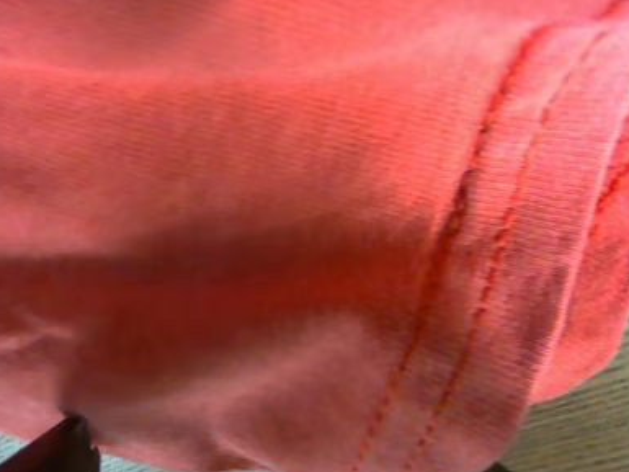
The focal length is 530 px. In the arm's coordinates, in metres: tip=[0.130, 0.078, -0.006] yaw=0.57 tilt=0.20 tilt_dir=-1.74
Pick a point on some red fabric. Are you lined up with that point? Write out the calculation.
Red fabric: at (249, 206)
Where the gripper would land: (249, 447)
Error right in the picture ≈ 0.000 m
Error up in the picture ≈ 0.046 m
Picture right, in the arm's axes = (cos(yaw), sin(yaw)) = (cos(0.57), sin(0.57)) = (0.842, 0.540)
Picture up, in the arm's axes = (-sin(yaw), cos(yaw)) = (-0.540, 0.842)
Move = error right × picture right + error up × picture up = 0.000 × (0.842, 0.540) + 0.046 × (-0.540, 0.842) = (-0.025, 0.039) m
Target = tip + move = (0.130, 0.078) + (-0.025, 0.039) = (0.105, 0.117) m
Length of the move = √((-0.025)² + 0.039²) = 0.046 m
Lined up (within 0.02 m)? 0.046 ≥ 0.02, so no
